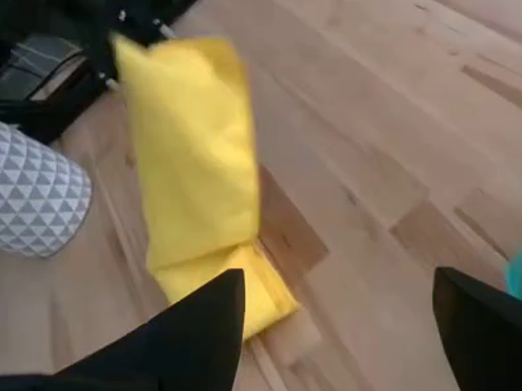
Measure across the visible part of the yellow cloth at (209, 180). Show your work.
Physical size ≈ 8.3 cm
Opposite edges: (142, 196), (258, 170)
Size in the image = √((258 - 142)² + (196 - 170)²) = 119 px
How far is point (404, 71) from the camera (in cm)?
37.8
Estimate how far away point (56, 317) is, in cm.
46.2
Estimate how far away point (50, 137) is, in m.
0.62
